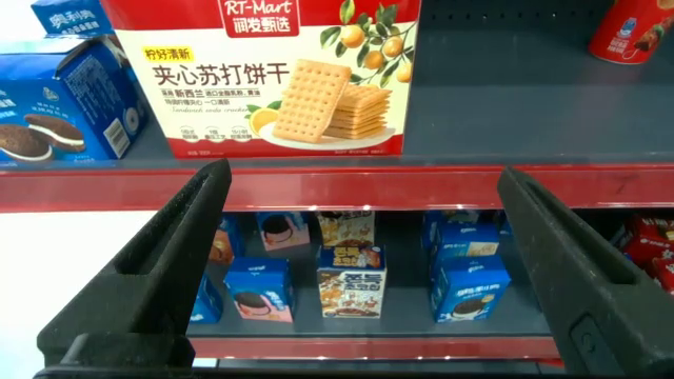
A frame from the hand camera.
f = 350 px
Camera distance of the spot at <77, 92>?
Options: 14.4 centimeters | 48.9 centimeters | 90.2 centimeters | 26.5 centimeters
26.5 centimeters
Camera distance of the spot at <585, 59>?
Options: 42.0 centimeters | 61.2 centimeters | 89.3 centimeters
42.0 centimeters
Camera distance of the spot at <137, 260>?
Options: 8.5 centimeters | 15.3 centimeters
8.5 centimeters
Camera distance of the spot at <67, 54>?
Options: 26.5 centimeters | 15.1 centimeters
26.5 centimeters
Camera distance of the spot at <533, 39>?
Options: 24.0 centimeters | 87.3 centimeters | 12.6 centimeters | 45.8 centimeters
45.8 centimeters
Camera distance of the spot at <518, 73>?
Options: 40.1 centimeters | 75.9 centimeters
40.1 centimeters
